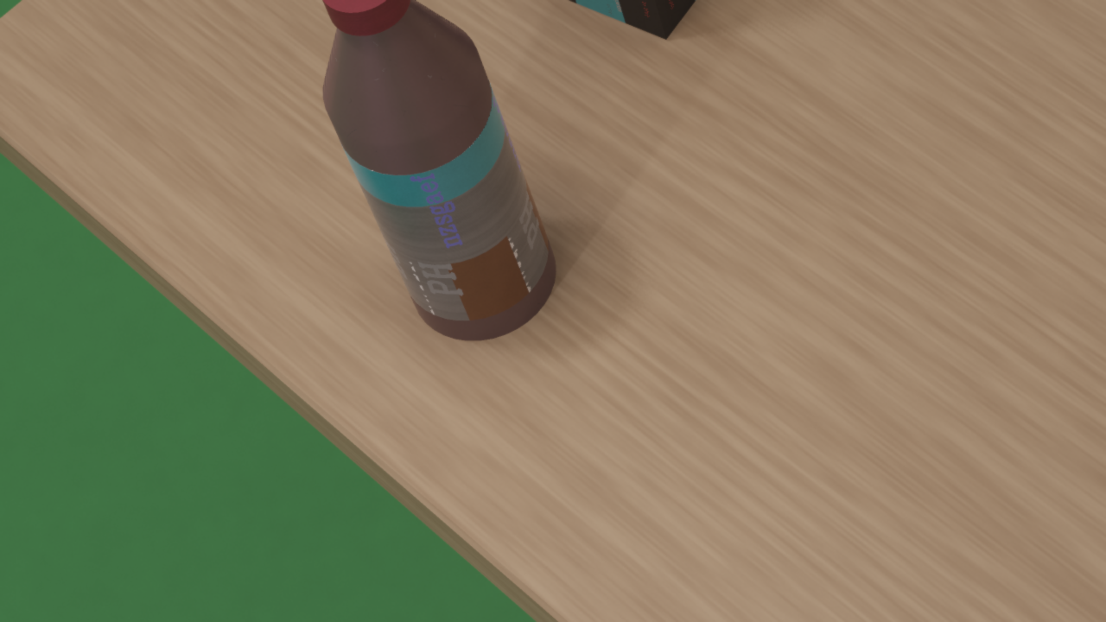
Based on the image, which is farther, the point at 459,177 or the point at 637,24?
the point at 637,24

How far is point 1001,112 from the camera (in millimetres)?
1185

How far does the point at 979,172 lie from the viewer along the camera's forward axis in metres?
1.17

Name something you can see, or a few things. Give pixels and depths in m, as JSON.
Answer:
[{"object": "bottle", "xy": [437, 167], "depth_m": 1.085}]

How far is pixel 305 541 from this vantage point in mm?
2262

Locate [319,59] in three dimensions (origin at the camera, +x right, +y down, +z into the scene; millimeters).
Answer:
(-100, -108, 1276)

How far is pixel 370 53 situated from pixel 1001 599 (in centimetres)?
29.8

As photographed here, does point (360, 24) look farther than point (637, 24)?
No

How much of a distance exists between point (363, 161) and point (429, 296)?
0.288ft

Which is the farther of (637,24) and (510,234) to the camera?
(637,24)

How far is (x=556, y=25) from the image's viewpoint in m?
1.26

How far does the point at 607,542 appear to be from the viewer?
1.11m

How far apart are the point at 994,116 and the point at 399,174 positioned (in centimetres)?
25.3

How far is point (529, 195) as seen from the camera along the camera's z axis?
1.15 meters

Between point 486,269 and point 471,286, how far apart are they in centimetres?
1.0

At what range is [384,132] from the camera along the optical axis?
106.9 centimetres

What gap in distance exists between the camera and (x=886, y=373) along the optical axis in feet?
3.71

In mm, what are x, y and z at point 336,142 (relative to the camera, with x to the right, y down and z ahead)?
(-91, -70, 1248)
